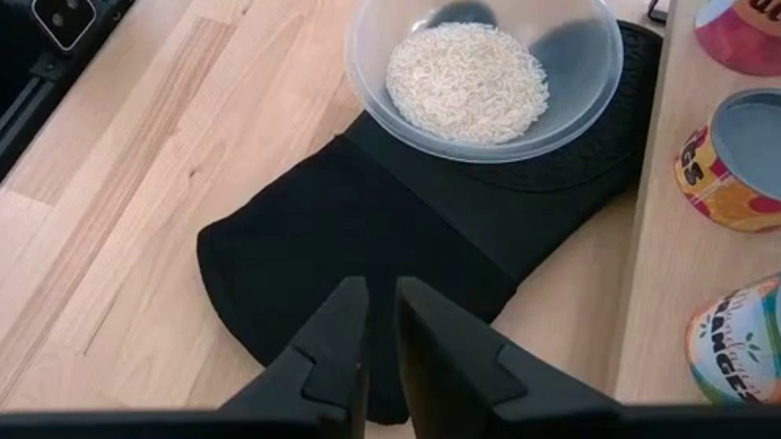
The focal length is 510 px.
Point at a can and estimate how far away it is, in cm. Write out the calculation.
Pixel: (758, 166)
Edges: (758, 88), (758, 232)
Size in pixels = 232 − 88 = 144 px
Actual size ≈ 7.1 cm
Distance from the camera = focal length × actual size / size in pixels = 510 × 7.1 / 144 = 25.1 cm
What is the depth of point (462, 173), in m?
0.312
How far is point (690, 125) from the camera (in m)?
0.284
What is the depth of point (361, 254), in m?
0.291
